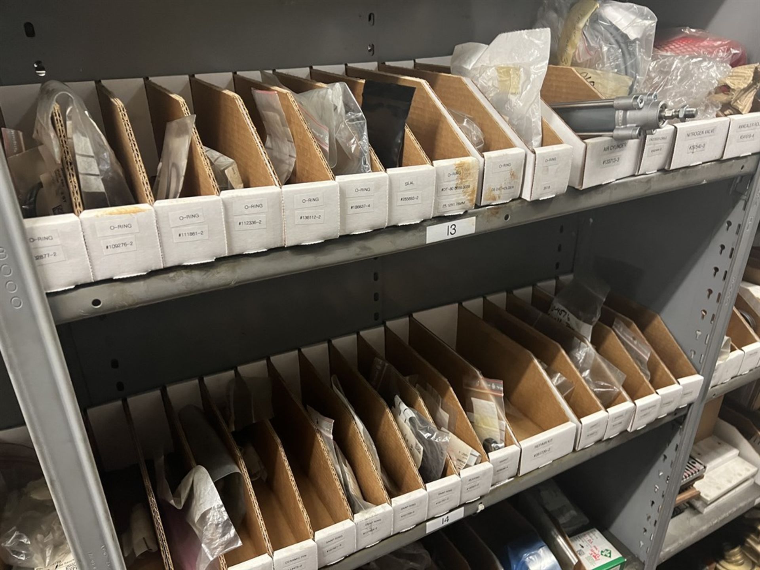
Prompt: So how far away from us is the ziplock bag located at (x=80, y=147) in this picture? Roughly is fine. Answer in a sentence.
Response: The depth at the ziplock bag located at (x=80, y=147) is 0.90 m.

